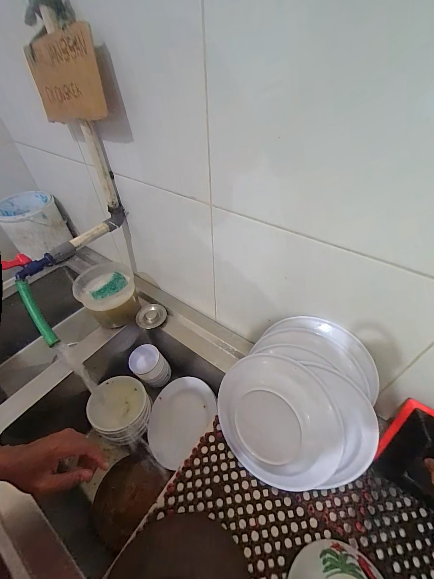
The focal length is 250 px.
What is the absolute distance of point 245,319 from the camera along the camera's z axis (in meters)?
0.62

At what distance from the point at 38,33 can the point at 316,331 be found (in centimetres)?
69.4

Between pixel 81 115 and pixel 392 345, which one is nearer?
pixel 392 345

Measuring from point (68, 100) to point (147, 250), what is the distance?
1.171ft

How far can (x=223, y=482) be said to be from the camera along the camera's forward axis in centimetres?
46.2

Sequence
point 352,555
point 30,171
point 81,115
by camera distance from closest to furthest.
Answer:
point 352,555
point 81,115
point 30,171

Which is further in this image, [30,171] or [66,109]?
[30,171]

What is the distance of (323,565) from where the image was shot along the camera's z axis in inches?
14.30

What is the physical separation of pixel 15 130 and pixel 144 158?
582 millimetres

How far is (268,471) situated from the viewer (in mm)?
433

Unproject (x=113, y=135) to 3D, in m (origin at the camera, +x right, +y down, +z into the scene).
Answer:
(-0.204, -0.306, 0.498)

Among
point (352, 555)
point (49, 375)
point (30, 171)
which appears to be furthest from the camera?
point (30, 171)

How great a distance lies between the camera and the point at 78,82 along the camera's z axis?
41.4 centimetres

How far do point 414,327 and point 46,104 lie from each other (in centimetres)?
78.1

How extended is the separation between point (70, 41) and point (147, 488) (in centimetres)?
92.9

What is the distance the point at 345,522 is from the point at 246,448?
19.7cm

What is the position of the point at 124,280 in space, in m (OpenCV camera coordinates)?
(-0.257, -0.024, 0.695)

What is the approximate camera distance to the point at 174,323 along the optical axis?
2.310 ft

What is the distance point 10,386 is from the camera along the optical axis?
21.59 inches

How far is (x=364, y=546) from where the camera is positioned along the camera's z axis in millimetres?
401

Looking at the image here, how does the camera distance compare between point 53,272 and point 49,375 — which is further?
point 53,272

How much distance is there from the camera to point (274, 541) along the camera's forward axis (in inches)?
16.05

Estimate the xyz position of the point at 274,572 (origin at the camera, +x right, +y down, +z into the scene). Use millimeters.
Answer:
(88, 434, 385)
